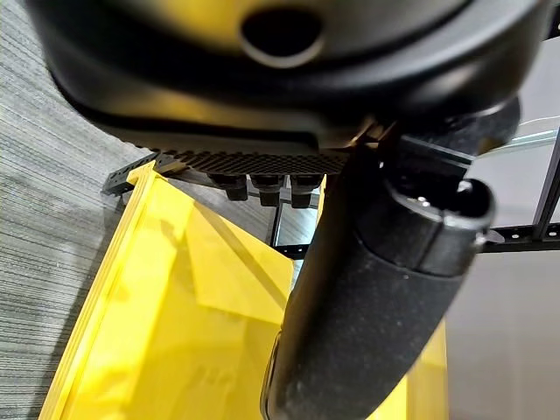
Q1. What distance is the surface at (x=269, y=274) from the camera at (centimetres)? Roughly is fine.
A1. It's about 59 centimetres away.

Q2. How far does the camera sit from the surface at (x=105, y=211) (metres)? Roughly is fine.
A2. That's 0.56 metres.

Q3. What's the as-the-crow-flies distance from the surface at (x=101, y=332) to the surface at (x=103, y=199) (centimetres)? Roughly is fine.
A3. Roughly 32 centimetres.

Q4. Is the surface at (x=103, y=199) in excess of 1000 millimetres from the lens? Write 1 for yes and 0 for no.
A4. 0

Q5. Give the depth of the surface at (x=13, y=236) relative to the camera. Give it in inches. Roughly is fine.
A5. The surface at (x=13, y=236) sits about 18 inches away.

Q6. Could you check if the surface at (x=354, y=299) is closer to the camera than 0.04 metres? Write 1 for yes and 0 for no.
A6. 0

